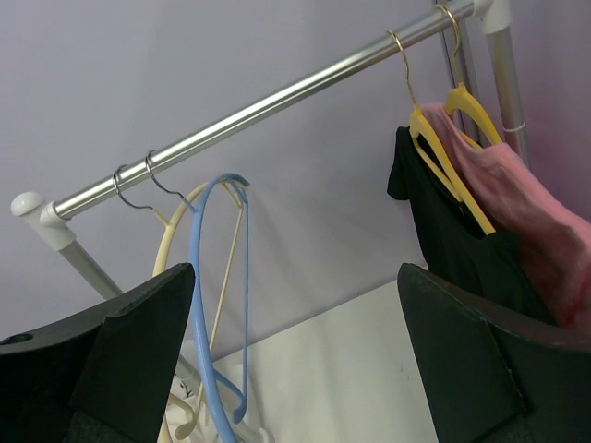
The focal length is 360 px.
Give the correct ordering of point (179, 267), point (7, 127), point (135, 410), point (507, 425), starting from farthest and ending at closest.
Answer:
1. point (7, 127)
2. point (179, 267)
3. point (135, 410)
4. point (507, 425)

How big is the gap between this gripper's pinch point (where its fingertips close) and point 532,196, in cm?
24.9

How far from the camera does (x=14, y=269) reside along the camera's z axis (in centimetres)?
65.6

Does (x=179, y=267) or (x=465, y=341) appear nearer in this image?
(x=465, y=341)

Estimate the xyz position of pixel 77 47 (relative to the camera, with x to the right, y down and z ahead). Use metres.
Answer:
(-0.305, -0.245, 0.491)

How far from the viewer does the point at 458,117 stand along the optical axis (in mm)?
441

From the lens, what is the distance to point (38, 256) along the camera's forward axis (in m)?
0.648

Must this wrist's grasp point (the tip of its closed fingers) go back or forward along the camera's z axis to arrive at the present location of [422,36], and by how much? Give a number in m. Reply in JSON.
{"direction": "forward", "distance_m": 0.180}

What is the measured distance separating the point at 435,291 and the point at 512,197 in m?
0.273

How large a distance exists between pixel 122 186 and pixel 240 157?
0.906 ft

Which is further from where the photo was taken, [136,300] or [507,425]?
[136,300]

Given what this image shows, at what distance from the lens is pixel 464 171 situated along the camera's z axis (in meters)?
0.430

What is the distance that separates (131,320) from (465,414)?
0.296 feet

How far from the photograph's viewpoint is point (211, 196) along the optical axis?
0.637 metres

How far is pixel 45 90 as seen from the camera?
513mm

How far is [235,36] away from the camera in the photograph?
51.3cm

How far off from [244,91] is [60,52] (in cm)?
25.4

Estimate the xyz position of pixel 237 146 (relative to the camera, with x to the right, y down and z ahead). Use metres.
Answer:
(-0.102, -0.131, 0.597)

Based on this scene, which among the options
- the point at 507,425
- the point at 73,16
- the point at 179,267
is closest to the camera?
the point at 507,425

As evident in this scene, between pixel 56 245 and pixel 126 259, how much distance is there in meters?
0.320

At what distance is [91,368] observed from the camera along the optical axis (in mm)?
77

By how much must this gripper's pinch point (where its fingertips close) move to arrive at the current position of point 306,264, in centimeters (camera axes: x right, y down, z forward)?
(1.6, 6.1, 60.3)

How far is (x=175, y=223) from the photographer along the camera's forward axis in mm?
395

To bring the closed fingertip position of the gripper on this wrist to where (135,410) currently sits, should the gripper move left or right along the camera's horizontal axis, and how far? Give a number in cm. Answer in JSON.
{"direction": "left", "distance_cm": 4.3}

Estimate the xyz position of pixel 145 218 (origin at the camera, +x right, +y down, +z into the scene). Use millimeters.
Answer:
(-273, -13, 640)

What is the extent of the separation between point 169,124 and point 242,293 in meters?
0.374
